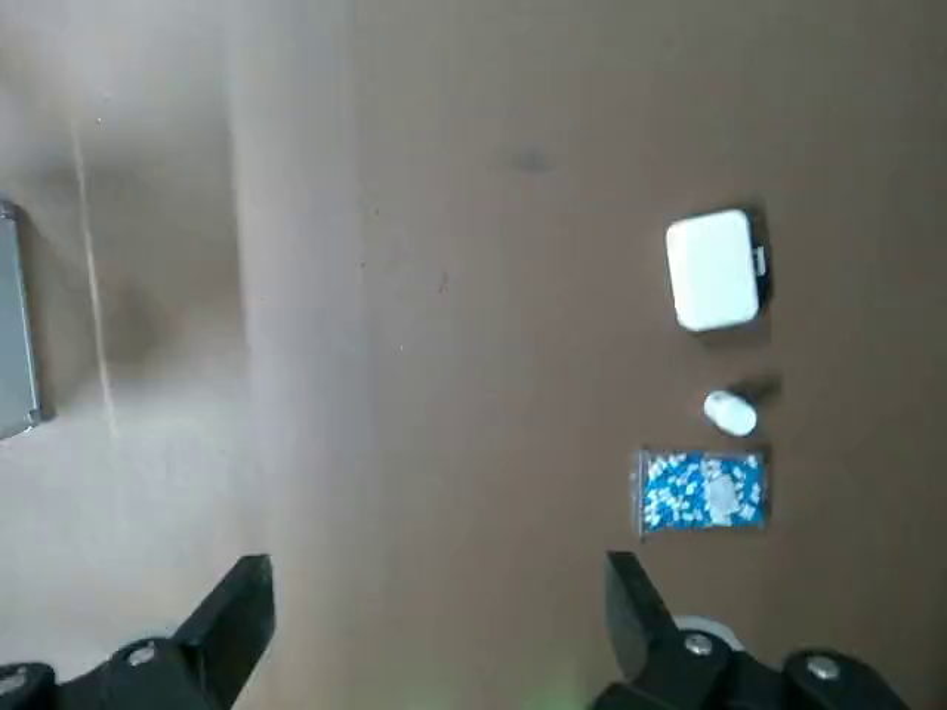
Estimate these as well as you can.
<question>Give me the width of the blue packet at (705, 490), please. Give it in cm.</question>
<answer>8.5 cm.</answer>
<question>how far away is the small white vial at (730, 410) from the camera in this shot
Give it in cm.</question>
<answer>56.8 cm.</answer>
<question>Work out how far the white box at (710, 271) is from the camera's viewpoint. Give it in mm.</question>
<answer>554 mm.</answer>
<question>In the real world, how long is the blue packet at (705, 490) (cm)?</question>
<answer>14.4 cm.</answer>
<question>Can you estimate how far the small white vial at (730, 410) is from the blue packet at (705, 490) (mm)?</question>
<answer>102 mm.</answer>
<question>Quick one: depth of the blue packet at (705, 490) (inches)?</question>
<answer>24.2 in.</answer>
